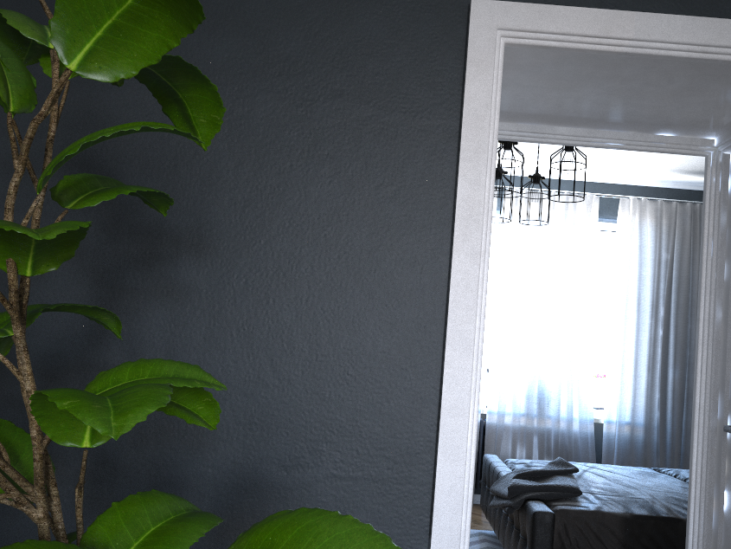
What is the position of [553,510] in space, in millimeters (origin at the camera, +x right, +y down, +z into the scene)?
(962, 1208, 3872)

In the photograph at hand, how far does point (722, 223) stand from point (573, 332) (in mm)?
3624

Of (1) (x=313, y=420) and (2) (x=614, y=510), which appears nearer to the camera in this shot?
(1) (x=313, y=420)

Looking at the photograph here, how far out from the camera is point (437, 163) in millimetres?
2131

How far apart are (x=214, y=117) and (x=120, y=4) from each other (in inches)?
12.6

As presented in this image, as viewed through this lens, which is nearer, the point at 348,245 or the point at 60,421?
the point at 60,421

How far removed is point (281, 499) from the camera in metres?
2.06

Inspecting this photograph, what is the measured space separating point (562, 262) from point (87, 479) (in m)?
5.18

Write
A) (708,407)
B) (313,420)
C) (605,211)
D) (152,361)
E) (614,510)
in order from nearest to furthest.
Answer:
(152,361) < (313,420) < (708,407) < (614,510) < (605,211)

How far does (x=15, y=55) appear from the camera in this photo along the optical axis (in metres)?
1.08

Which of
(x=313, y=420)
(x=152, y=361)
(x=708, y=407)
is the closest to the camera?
(x=152, y=361)

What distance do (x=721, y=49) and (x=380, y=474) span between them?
1.50m

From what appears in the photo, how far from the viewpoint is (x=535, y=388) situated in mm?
6499

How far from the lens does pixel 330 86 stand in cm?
216

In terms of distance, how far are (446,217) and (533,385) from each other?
15.4ft

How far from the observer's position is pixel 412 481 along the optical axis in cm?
205

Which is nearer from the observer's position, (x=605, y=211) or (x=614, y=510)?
(x=614, y=510)

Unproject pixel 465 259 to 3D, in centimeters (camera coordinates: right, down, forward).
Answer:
(27, -4, 207)

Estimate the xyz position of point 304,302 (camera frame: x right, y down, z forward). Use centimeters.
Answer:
(-17, 8, 210)

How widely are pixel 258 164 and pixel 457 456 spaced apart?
0.96 metres

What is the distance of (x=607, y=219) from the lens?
6921 mm

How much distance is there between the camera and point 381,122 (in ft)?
7.04

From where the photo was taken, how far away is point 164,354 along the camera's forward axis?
2104 millimetres
